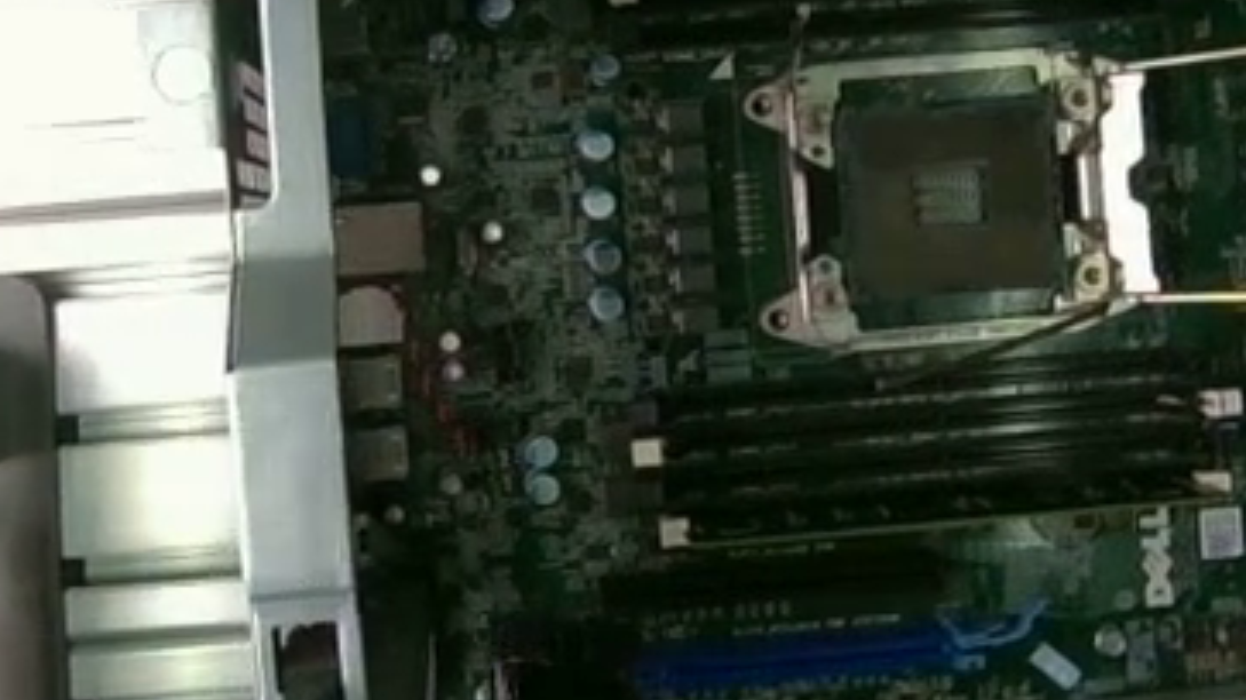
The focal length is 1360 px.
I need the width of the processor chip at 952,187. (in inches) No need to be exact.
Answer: 2 in
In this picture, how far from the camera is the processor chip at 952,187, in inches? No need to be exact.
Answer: 14 in
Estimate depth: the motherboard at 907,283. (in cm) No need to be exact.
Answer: 35 cm
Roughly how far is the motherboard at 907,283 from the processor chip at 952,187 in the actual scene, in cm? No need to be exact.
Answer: 3 cm
